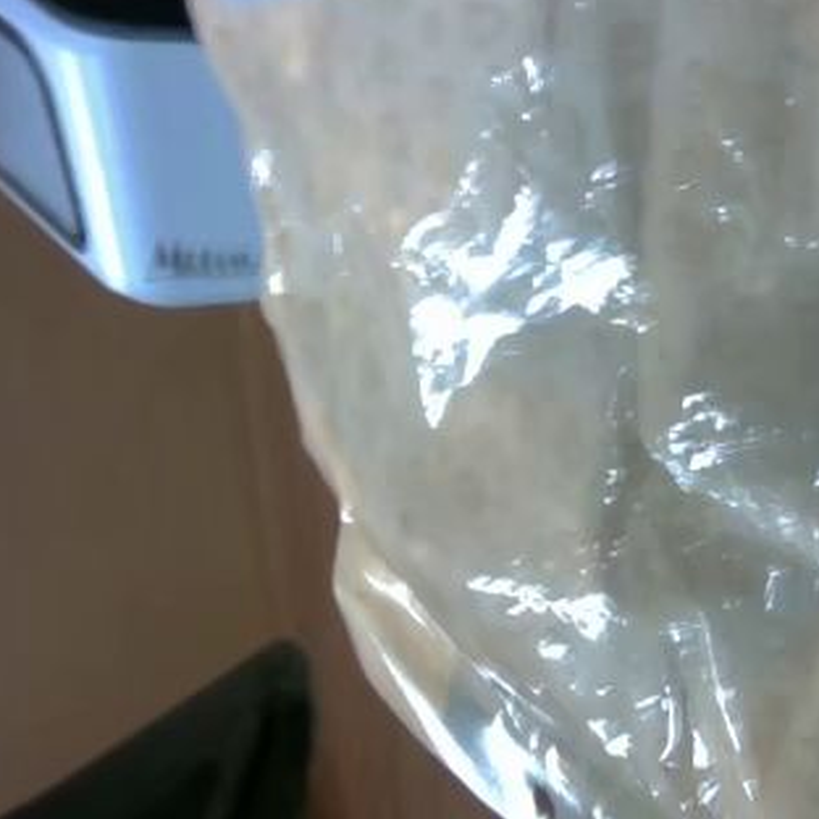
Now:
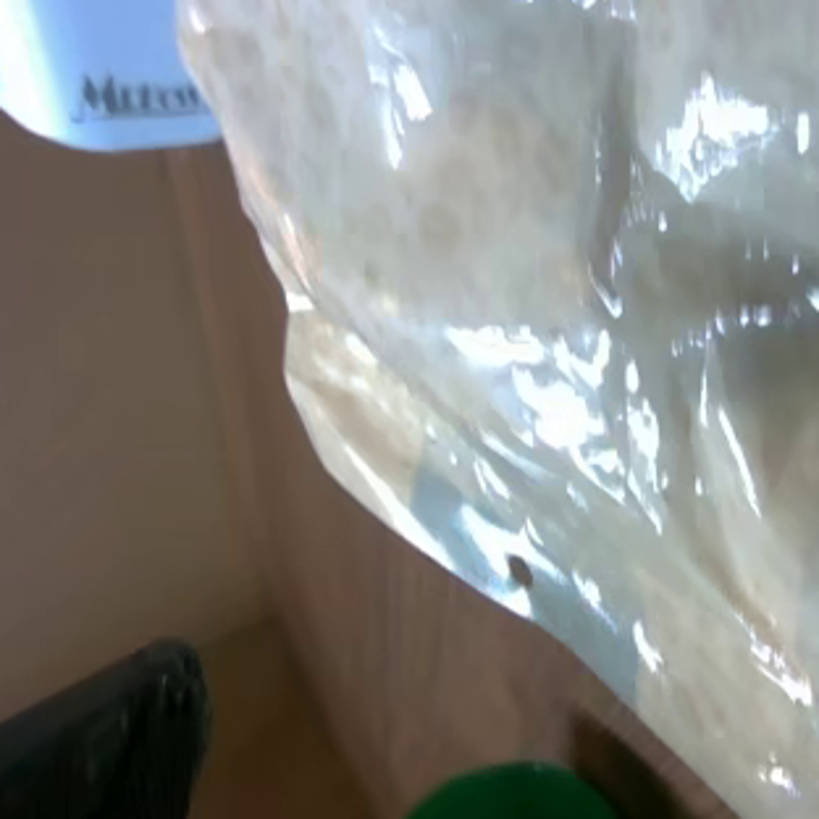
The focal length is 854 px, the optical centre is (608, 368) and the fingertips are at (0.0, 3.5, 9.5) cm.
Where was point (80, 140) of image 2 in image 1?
[148, 297]
